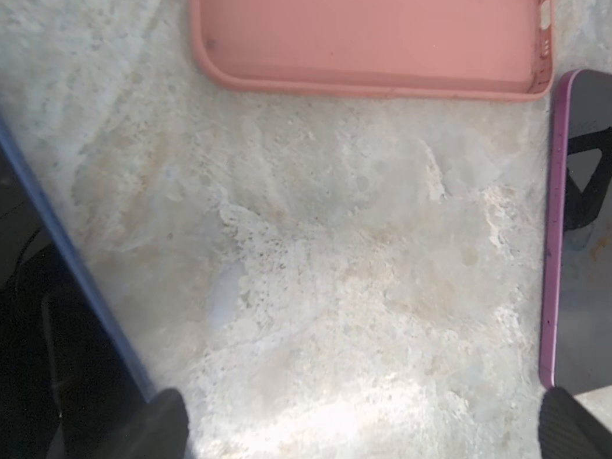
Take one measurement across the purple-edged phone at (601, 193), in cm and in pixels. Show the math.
Real size ~ 14.6 cm
Edge pixels: (589, 389), (609, 74)
Apparent size = sqrt((609 - 589)**2 + (389 - 74)**2) = 316 px
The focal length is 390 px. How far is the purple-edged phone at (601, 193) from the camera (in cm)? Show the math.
Depth = focal length * real size / apparent size = 390 * 14.6 / 316 = 18.0 cm
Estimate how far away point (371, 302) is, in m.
0.151
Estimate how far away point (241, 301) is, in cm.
13.1
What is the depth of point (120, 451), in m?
0.073
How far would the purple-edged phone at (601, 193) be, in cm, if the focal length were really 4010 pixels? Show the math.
Depth = focal length * real size / apparent size = 4010 * 14.6 / 316 = 185.3 cm
